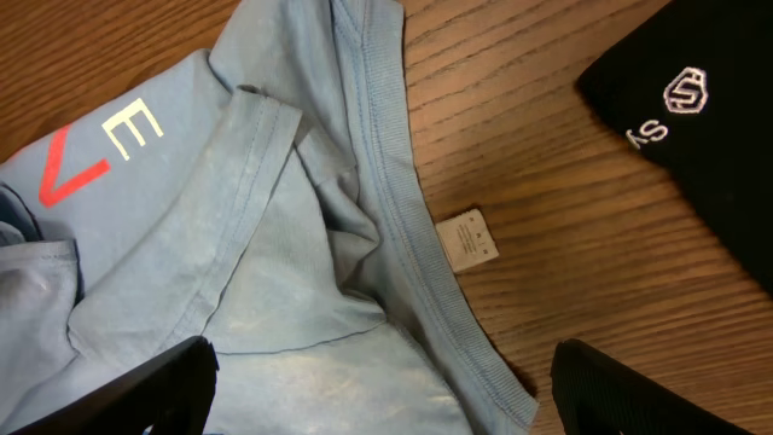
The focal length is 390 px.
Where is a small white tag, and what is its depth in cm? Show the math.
Pixel: (463, 231)
Edges: (457, 217), (476, 265)
Size in the image = √((476 − 457)² + (265 − 217)²) = 52 px
Actual size ≈ 2.6 cm
Depth = focal length × actual size / size in the image = 390 × 2.6 / 52 = 19.5 cm
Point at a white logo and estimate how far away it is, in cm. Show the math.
Pixel: (685, 96)
Edges: (686, 68), (686, 112)
Size in the image = 112 − 68 = 44 px
Actual size ≈ 1.7 cm
Depth = focal length × actual size / size in the image = 390 × 1.7 / 44 = 15.1 cm
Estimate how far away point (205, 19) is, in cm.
20.4
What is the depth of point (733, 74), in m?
0.148
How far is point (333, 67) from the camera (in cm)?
19.3
